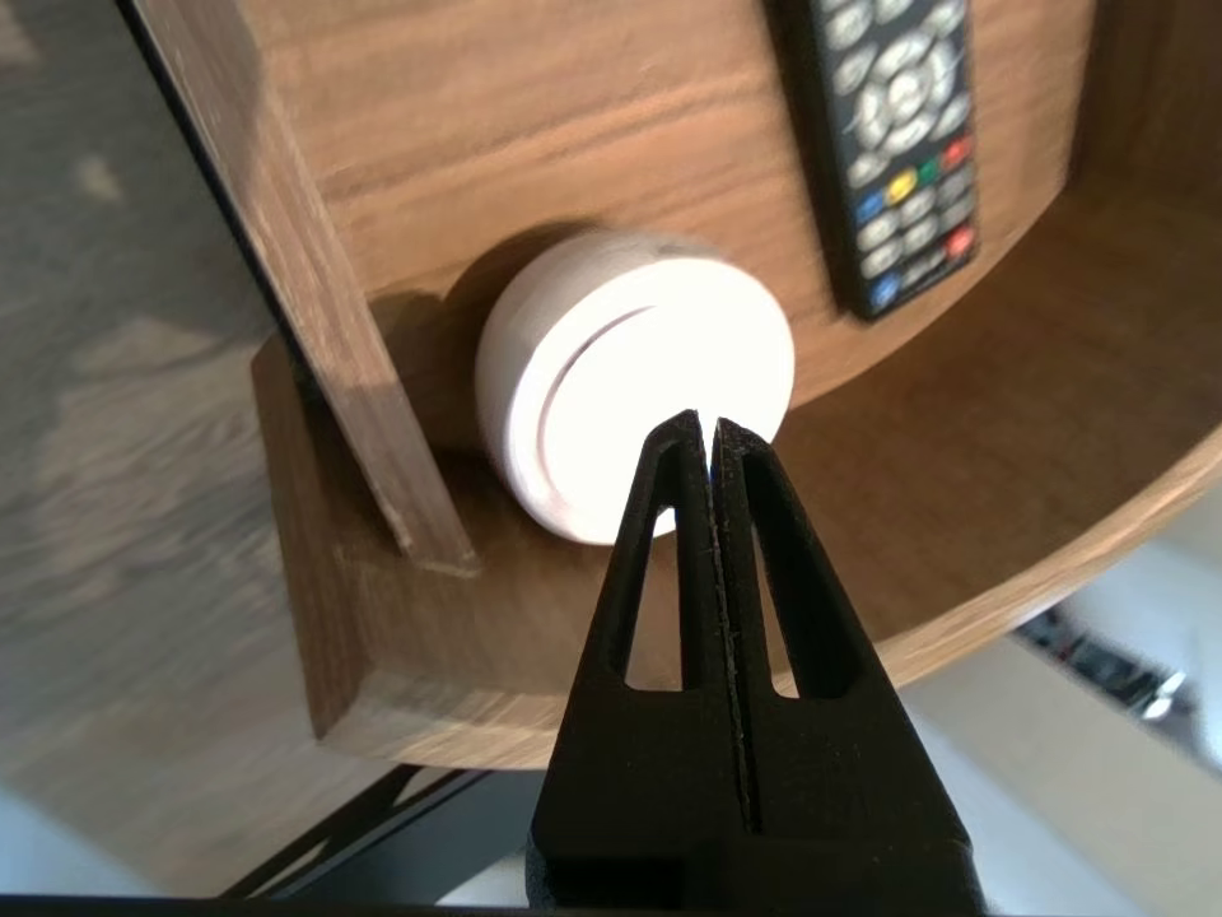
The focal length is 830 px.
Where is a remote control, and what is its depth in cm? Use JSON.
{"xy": [899, 139], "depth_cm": 23.9}
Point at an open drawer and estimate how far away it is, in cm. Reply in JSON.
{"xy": [332, 306], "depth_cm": 14.7}
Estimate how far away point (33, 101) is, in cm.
54.5
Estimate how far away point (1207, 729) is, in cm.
32.2
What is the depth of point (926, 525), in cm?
24.7
